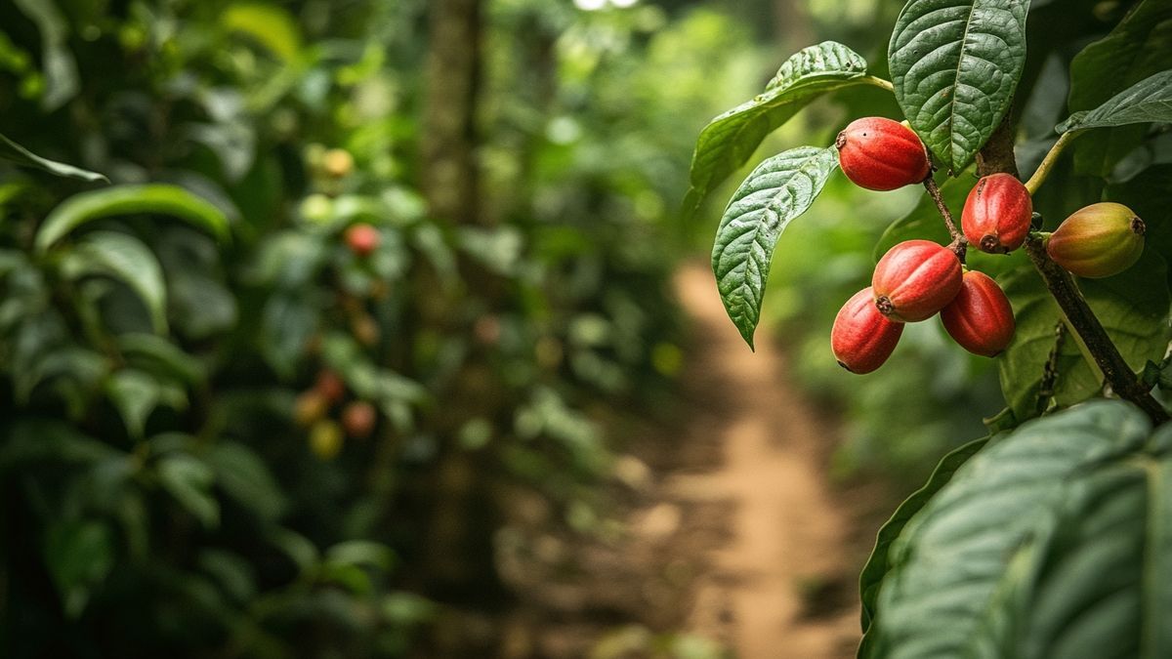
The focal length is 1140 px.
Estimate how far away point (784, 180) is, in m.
0.205
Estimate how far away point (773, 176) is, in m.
0.206
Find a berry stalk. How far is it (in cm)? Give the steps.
Position in the image: (1091, 333)
Endpoints: (1025, 239), (1156, 422)
Size in the image = sqrt((1156 - 1025)^2 + (422 - 239)^2) = 225 px
Actual size: about 3.9 cm
Distance = focal length * actual size / size in the image = 1140 * 3.9 / 225 = 19.8 cm
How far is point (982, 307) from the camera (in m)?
0.198
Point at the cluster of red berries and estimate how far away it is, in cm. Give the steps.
Position in the image: (941, 267)
Endpoints: (875, 266), (1143, 232)
Size in the image = sqrt((1143 - 875)^2 + (266 - 232)^2) = 270 px
Actual size: about 4.6 cm
Distance = focal length * actual size / size in the image = 1140 * 4.6 / 270 = 19.4 cm
